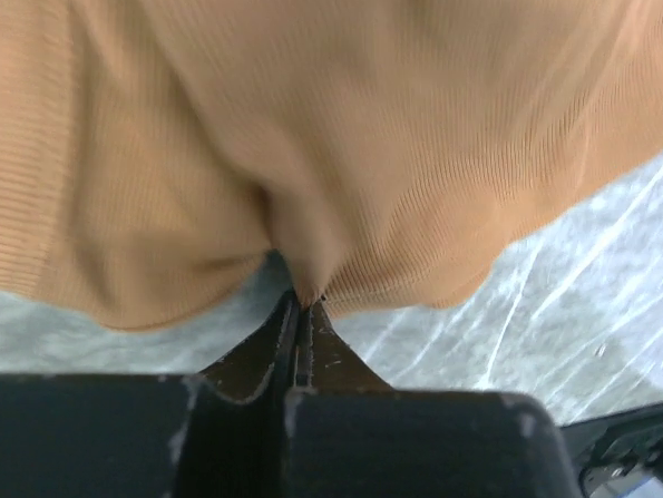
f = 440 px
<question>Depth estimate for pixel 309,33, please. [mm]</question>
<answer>101 mm</answer>
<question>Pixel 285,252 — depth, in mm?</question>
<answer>136 mm</answer>
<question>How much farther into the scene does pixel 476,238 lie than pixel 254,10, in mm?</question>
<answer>69 mm</answer>
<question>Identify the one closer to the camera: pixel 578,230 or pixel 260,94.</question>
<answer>pixel 260,94</answer>
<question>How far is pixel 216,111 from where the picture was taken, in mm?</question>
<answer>106 mm</answer>
